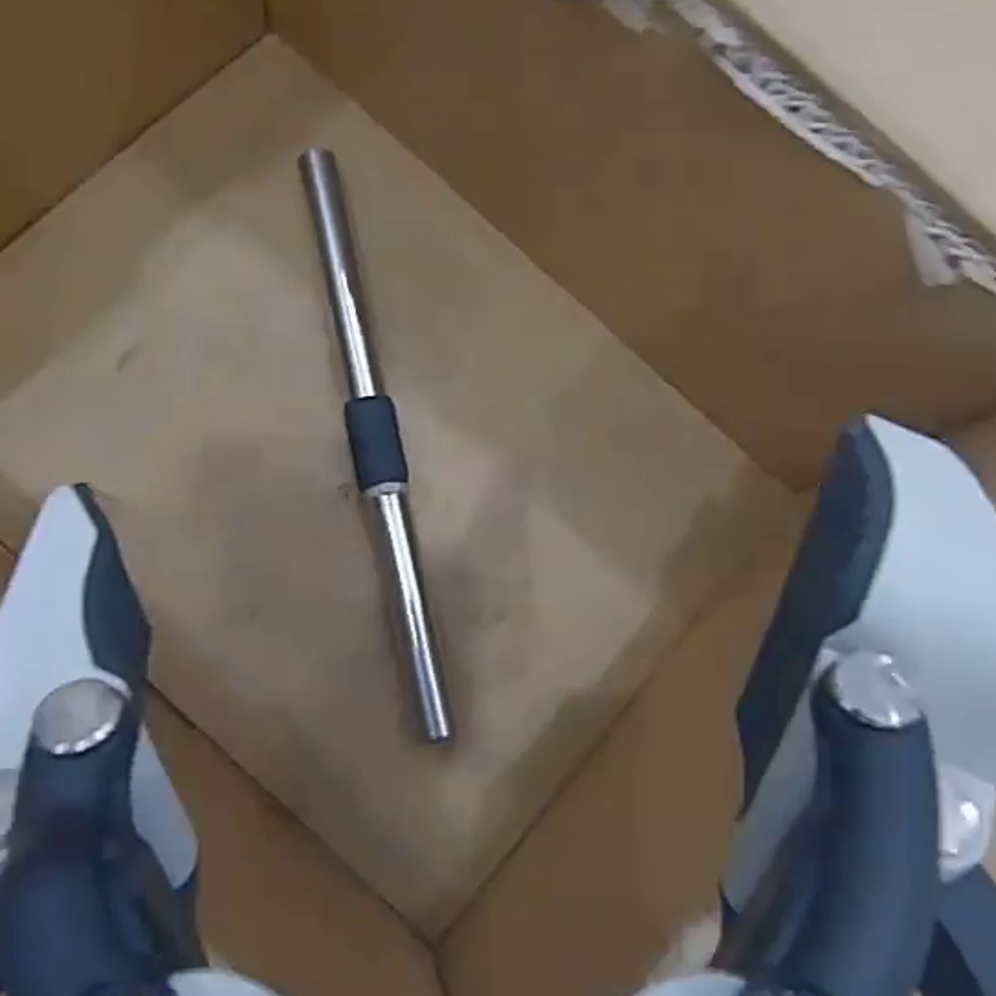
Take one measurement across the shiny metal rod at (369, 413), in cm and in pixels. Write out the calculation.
Real span ≈ 21.9 cm
Edge pixels: (323, 150), (428, 740)
Apparent span = sqrt((428 - 323)^2 + (740 - 150)^2) = 599 px
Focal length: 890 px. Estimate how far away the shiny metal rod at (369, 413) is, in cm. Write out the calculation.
Depth = focal length * real span / apparent span = 890 * 21.9 / 599 = 32.5 cm
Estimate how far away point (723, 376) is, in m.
0.326
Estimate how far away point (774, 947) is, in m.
0.065
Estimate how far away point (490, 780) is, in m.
0.312
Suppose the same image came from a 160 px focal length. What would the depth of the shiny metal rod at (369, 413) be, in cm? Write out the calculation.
Depth = focal length * real span / apparent span = 160 * 21.9 / 599 = 5.8 cm
